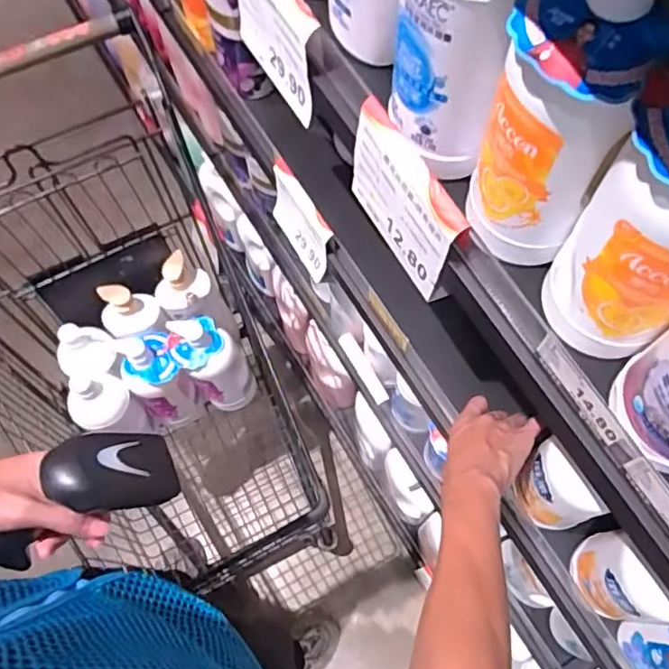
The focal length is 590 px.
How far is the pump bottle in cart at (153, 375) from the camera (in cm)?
103.5
